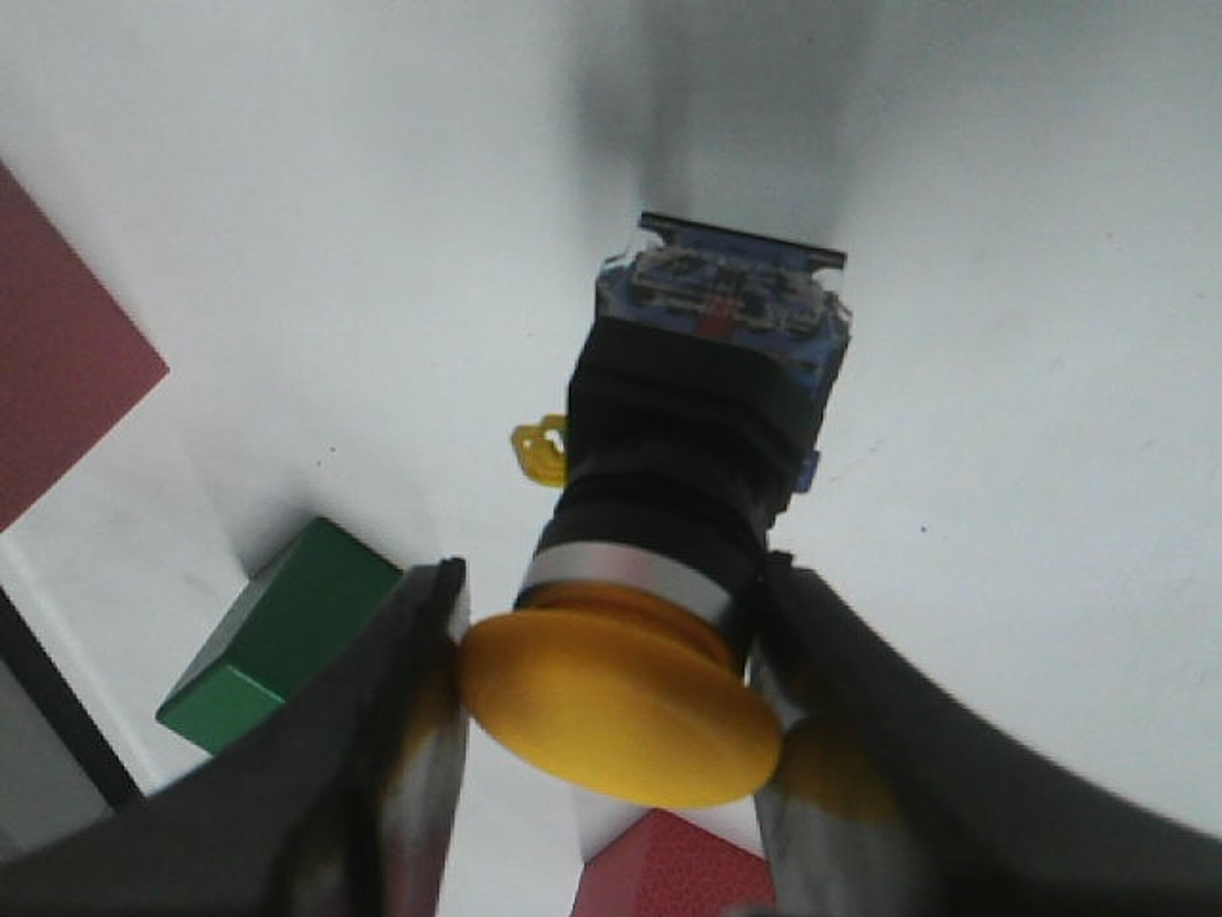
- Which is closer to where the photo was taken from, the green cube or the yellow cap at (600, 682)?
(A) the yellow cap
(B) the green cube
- A
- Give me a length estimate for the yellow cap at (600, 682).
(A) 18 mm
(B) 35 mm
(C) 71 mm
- B
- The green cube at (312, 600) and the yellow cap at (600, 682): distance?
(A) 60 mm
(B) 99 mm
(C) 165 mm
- C
